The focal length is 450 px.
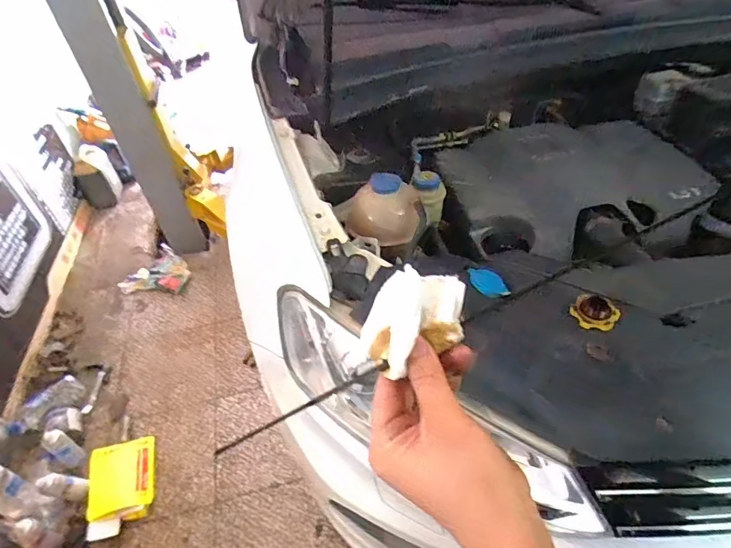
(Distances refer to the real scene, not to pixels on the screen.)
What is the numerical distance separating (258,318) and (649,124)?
1070 millimetres

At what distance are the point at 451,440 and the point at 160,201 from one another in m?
2.303

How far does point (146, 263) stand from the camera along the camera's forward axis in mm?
2312

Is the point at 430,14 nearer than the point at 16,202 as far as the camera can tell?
Yes

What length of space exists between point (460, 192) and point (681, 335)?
19.62 inches

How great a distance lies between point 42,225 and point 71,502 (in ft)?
4.498

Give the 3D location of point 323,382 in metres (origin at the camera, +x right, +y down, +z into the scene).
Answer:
(-0.070, 0.181, 0.748)

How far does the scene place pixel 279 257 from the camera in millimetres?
834

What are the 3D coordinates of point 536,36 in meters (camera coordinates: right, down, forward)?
(0.425, -0.592, 1.119)

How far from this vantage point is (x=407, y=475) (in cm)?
26.6

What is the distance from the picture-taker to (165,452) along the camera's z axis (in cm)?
155.3

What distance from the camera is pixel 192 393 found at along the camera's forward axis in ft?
5.651

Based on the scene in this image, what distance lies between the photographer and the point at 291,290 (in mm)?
727

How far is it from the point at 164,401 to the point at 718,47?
81.60 inches

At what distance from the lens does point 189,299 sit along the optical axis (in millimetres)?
2109

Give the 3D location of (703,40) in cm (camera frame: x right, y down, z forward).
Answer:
(88.6, -61.2, 117.8)

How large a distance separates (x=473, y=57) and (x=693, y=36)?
0.601 m

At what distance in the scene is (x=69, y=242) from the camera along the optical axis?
237.2 cm

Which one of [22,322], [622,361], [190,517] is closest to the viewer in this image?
[622,361]

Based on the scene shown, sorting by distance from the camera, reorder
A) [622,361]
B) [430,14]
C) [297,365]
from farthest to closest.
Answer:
[430,14], [297,365], [622,361]

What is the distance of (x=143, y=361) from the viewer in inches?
73.15

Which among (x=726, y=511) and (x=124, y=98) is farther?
(x=124, y=98)

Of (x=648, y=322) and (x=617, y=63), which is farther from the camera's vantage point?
(x=617, y=63)
